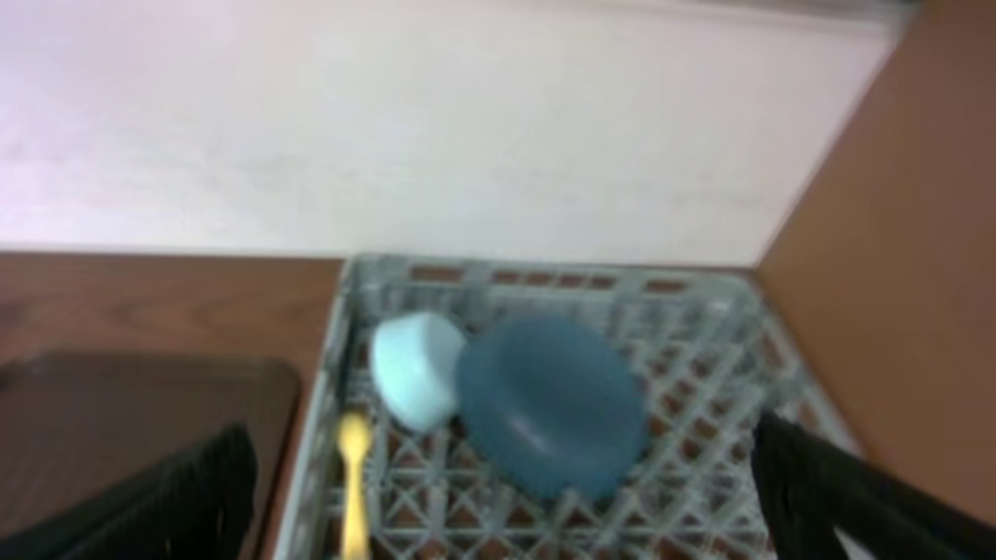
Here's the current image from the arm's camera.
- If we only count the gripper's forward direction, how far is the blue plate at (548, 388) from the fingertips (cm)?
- 30.2 cm
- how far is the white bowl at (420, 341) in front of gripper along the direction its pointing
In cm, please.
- 32.8 cm
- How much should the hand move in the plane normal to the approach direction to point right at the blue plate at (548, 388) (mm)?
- right by 48 mm, down by 209 mm
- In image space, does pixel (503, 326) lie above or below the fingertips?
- above
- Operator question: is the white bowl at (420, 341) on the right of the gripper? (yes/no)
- no
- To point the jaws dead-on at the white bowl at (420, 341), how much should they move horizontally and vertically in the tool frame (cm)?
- left by 6.9 cm, down by 17.6 cm
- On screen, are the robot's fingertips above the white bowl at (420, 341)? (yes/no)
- no
